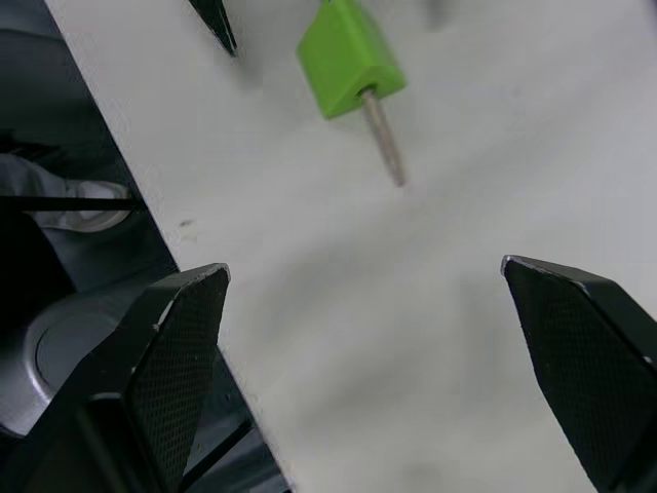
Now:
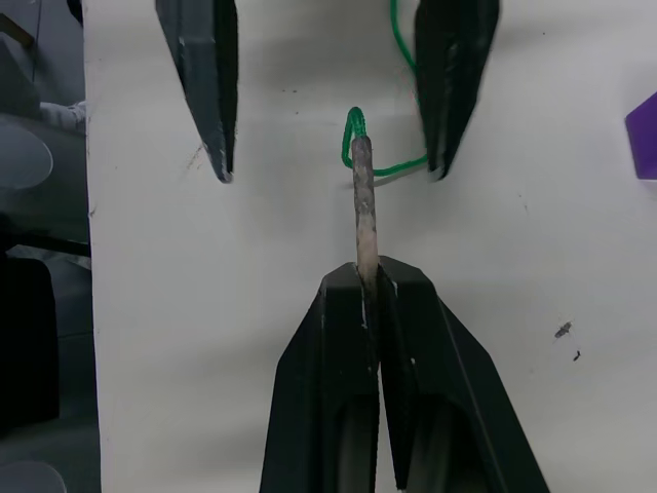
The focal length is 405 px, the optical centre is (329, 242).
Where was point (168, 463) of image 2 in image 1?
[197, 158]
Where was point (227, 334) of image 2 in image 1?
[210, 46]
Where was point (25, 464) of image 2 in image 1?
[83, 318]
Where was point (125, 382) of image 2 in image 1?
[135, 112]
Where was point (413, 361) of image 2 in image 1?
on the gripper
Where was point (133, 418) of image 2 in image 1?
[154, 136]
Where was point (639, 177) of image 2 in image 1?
out of view
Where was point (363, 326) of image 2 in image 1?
on the gripper
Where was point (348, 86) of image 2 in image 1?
out of view
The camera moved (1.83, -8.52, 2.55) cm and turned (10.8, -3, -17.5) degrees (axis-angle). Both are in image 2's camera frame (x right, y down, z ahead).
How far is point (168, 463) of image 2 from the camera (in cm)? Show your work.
Match in image 1: (197, 158)
Lens distortion: small
Corrected for the turn = (197, 158) rotated by (-10.8, 3, 17.5) degrees = (242, 204)
Parallax in y = 204 - 463 = -259 px
Pixels from centre = 204 - 242 = -38 px
Depth = (focal length · move down - pixels from centre · move ahead) / parallax = (405 · (-8.52) - (-38) · 2.55) / (-259) = (-3450.6 - (-96.9)) / (-259) = -3353.7 / (-259) = 12.9 cm
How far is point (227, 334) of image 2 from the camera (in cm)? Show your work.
Match in image 1: (210, 46)
Lens distortion: small
Corrected for the turn = (210, 46) rotated by (-10.8, 3, 17.5) degrees = (288, 113)
Parallax in y = 113 - 334 = -221 px
Pixels from centre = 113 - 242 = -129 px
Depth = (focal length · move down - pixels from centre · move ahead) / parallax = (405 · (-8.52) - (-129) · 2.55) / (-221) = (-3450.6 - (-328.95)) / (-221) = -3121.65 / (-221) = 14.1 cm
